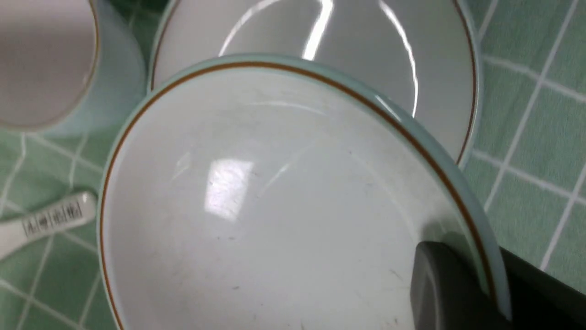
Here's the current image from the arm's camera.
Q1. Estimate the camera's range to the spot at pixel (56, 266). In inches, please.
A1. 10.5 in.

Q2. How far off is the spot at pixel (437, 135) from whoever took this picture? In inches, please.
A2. The depth is 8.5 in.

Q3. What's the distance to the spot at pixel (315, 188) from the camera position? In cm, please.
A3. Roughly 13.4 cm.

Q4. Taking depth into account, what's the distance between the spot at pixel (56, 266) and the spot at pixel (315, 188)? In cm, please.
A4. Looks like 21.4 cm.

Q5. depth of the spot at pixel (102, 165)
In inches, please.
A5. About 10.2 in from the camera.

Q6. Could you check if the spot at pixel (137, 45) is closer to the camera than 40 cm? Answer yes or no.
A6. Yes

